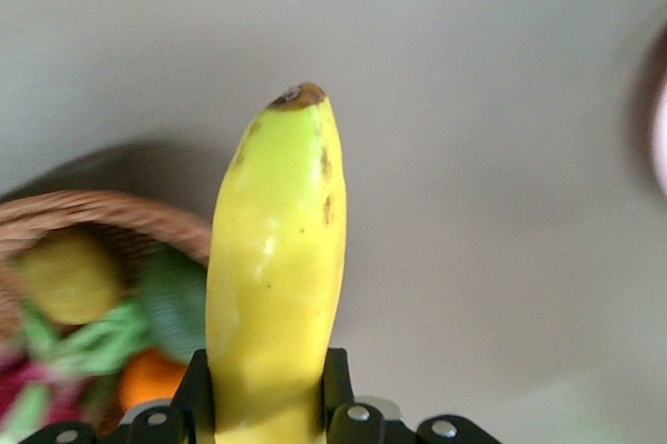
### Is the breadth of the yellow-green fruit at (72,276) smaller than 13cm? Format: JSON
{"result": true}

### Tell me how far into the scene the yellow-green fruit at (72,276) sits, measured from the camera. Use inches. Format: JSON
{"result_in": 12.2}

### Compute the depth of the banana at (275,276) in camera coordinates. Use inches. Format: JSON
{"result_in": 4.6}

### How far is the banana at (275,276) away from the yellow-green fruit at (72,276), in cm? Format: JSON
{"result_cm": 23.9}

